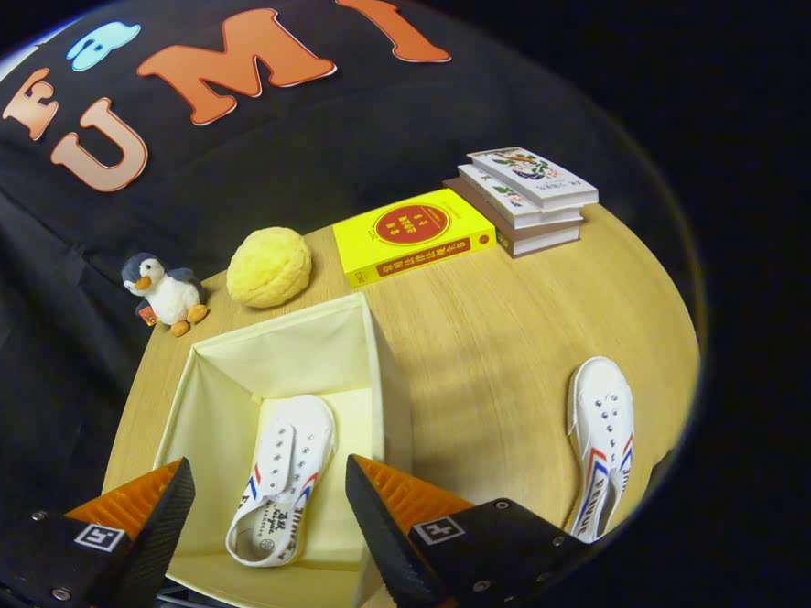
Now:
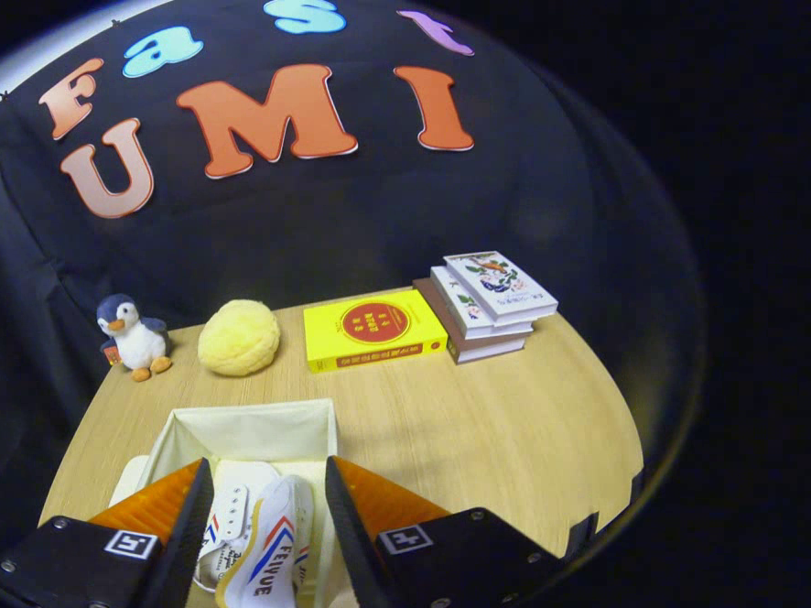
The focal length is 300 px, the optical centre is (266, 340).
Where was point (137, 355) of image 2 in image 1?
[171, 309]
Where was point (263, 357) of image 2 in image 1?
[296, 279]
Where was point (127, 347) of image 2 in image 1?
[160, 303]
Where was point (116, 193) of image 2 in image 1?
[113, 166]
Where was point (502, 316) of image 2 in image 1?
[547, 201]
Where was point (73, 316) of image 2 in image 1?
[109, 291]
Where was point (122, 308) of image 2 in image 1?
[144, 265]
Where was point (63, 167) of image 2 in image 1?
[53, 159]
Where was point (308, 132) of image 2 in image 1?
[280, 64]
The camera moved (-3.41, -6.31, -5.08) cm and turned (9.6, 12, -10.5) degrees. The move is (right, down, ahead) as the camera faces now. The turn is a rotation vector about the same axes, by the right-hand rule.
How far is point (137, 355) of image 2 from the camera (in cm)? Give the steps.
In image 1: (171, 309)
Lens distortion: too large to triangulate
Depth ≈ 65.4 cm
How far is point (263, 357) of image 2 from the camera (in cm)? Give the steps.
In image 1: (296, 279)
Lens distortion: too large to triangulate
Depth ≈ 56.3 cm
